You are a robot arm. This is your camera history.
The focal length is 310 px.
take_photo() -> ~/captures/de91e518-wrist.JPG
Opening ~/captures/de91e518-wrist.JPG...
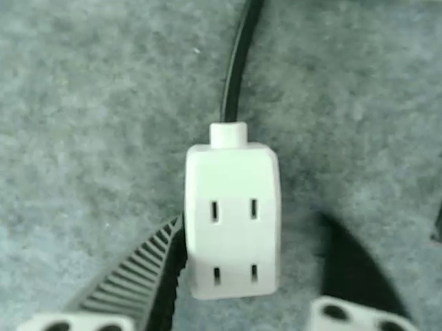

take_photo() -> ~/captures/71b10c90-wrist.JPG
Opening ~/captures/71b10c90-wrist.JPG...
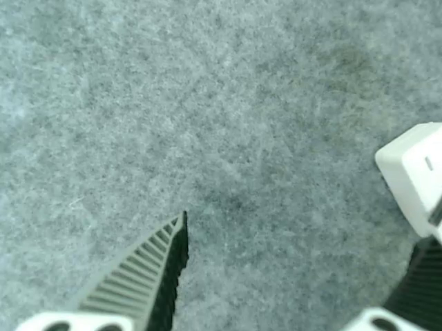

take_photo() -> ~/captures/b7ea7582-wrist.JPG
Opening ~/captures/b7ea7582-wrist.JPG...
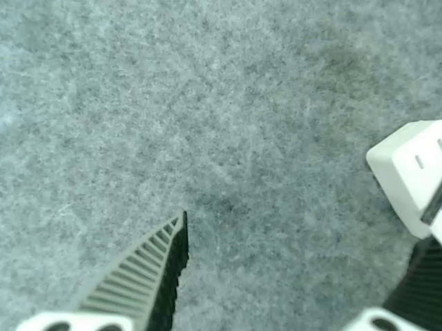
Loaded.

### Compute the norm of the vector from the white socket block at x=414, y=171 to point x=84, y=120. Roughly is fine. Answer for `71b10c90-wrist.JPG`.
A string stretched from the white socket block at x=414, y=171 to point x=84, y=120 would measure 14 centimetres.

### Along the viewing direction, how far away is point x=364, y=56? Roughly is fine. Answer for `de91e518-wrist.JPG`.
Along the camera's viewing axis, point x=364, y=56 is 10 centimetres out.

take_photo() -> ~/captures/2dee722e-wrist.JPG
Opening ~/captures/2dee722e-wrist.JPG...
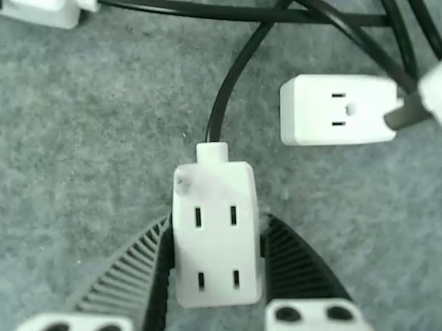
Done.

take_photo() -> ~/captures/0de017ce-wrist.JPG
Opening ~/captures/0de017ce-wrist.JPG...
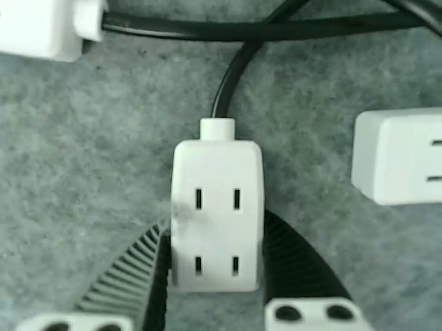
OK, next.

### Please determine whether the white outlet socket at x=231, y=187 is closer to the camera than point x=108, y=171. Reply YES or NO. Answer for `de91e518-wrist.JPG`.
YES

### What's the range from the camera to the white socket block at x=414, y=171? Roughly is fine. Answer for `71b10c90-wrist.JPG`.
The distance from the camera to the white socket block at x=414, y=171 comes out to 13 centimetres.

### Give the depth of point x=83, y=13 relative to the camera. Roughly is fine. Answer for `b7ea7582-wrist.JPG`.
In camera coordinates, point x=83, y=13 has a depth of 13 centimetres.

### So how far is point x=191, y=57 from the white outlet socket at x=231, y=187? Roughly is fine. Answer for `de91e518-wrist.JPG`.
The direct distance between point x=191, y=57 and the white outlet socket at x=231, y=187 works out to 4 centimetres.

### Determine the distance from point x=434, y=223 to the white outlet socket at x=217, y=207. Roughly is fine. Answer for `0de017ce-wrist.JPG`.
Taking depth into account, point x=434, y=223 and the white outlet socket at x=217, y=207 are 10 centimetres apart.

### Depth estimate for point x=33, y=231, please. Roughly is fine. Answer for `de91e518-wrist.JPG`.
The camera is separated from point x=33, y=231 by 12 centimetres.

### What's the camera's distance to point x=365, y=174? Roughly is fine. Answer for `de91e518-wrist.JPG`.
The distance from the camera to point x=365, y=174 is 12 centimetres.

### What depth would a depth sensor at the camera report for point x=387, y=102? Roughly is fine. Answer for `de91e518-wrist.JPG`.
Point x=387, y=102 appears at a camera distance of 11 centimetres.

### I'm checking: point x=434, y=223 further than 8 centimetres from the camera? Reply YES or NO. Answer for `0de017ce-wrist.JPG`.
YES

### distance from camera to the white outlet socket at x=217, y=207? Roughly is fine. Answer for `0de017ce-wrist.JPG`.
The white outlet socket at x=217, y=207 has a depth from the camera of 10 centimetres.

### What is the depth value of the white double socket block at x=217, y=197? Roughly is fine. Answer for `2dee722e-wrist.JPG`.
The z-distance from the camera to the white double socket block at x=217, y=197 is 11 centimetres.

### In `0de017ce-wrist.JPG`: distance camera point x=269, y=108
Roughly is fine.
Point x=269, y=108 sits 11 centimetres from the camera.

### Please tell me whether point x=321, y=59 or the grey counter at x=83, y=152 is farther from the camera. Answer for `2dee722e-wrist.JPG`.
Of point x=321, y=59 and the grey counter at x=83, y=152, the more remote from the camera is point x=321, y=59.

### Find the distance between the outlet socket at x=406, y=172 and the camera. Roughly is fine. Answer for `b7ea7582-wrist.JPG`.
The outlet socket at x=406, y=172 is at a depth of 13 centimetres.

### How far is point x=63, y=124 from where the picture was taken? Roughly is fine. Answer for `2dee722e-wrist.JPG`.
The distance from the camera to point x=63, y=124 comes out to 13 centimetres.

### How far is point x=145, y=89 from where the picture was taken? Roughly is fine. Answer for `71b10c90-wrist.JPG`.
The camera is separated from point x=145, y=89 by 13 centimetres.

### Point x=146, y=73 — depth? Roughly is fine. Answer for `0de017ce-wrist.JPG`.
The camera sees point x=146, y=73 at a depth of 11 centimetres.

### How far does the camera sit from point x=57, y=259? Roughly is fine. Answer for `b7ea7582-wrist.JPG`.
Point x=57, y=259 sits 13 centimetres from the camera.

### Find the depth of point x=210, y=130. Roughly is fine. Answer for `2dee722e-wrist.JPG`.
The range from the camera to point x=210, y=130 is 12 centimetres.

